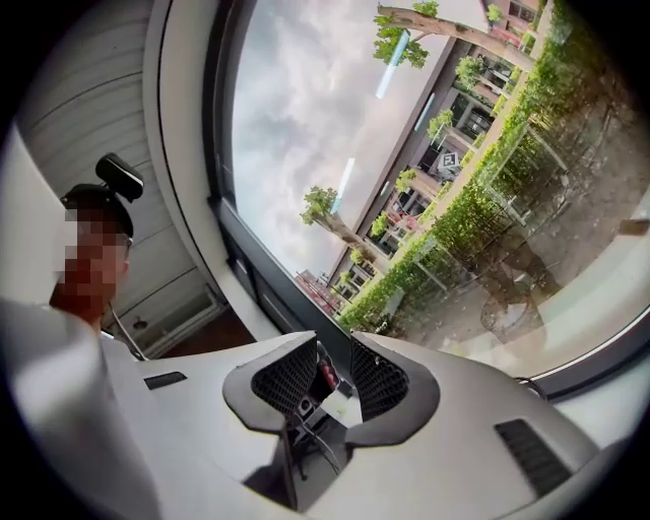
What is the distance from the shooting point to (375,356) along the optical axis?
0.07m

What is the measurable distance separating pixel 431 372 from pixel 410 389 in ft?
0.04

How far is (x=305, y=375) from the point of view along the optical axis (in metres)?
0.09

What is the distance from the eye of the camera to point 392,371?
5.5 cm

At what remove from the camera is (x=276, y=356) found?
6.6cm

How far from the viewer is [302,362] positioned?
0.269 ft

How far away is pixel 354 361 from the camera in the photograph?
0.09m

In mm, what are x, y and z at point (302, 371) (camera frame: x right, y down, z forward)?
(-16, 71, 82)

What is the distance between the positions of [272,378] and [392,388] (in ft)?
0.18

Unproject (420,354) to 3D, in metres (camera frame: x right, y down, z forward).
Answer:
(0.043, 0.045, 0.058)

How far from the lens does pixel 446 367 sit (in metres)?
0.05

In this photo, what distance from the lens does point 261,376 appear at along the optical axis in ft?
0.18

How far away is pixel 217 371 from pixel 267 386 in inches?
0.93

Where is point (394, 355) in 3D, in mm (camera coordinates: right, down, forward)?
(31, 46, 61)

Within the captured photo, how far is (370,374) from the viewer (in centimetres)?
7.0
